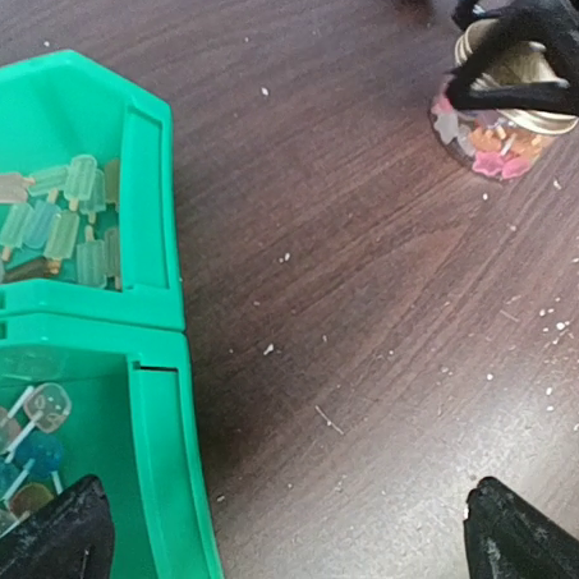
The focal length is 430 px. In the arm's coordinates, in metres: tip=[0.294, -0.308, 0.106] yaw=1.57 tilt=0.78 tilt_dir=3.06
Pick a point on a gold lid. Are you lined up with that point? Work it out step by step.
Gold lid: at (522, 67)
Where the gripper would land if lowered straight down: (271, 474)
Error right in the picture ≈ 0.120 m
Error up in the picture ≈ 0.185 m
Picture right, in the arm's axes = (cos(yaw), sin(yaw)) = (cos(1.57), sin(1.57)) = (0.001, 1.000)
Picture up, in the arm's axes = (-sin(yaw), cos(yaw)) = (-1.000, 0.001)
Move = error right × picture right + error up × picture up = 0.120 × (0.001, 1.000) + 0.185 × (-1.000, 0.001) = (-0.185, 0.120) m
Goal = tip + move = (0.294, -0.308) + (-0.185, 0.120) = (0.109, -0.188) m
Length of the move = √((-0.185)² + 0.120²) = 0.221 m
Lined up (within 0.02 m)? 0.221 ≥ 0.02, so no
